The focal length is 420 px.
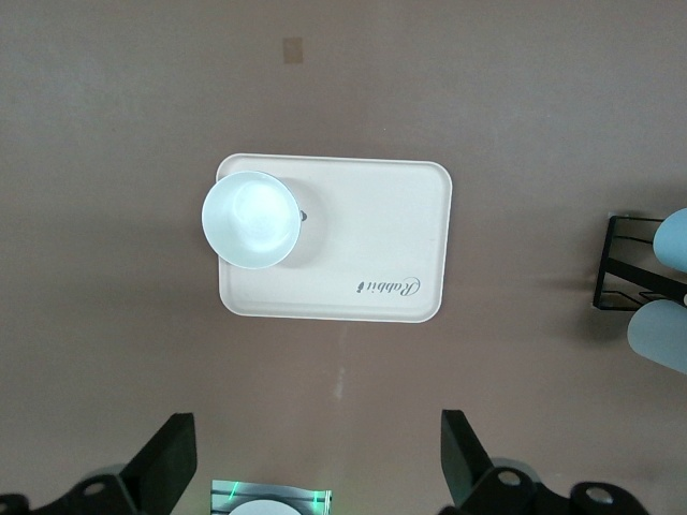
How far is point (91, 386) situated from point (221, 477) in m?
0.243

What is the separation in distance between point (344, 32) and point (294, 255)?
28.8cm

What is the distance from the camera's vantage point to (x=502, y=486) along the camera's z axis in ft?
0.330

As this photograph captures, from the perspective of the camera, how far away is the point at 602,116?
1.727 ft

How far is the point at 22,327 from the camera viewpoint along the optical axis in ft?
1.961

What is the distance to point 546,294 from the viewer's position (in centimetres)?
58.1

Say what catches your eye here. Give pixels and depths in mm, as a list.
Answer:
- whitish cup [250, 221]: 543 mm
- cream tray [365, 231]: 561 mm

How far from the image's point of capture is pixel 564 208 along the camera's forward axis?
0.554m

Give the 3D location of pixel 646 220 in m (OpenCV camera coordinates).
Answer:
(0.403, -0.056, 0.555)

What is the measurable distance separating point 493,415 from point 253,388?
362mm

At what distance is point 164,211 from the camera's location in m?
0.558

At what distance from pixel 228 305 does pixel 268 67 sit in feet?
1.047

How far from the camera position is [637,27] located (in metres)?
0.503

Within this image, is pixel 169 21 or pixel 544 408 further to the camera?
pixel 544 408

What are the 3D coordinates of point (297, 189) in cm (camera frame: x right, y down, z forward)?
(-6.5, -9.6, 54.9)

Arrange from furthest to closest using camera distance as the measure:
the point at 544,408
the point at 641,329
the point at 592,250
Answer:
the point at 544,408
the point at 592,250
the point at 641,329

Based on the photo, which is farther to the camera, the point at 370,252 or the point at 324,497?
the point at 324,497

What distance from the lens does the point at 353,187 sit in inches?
21.55
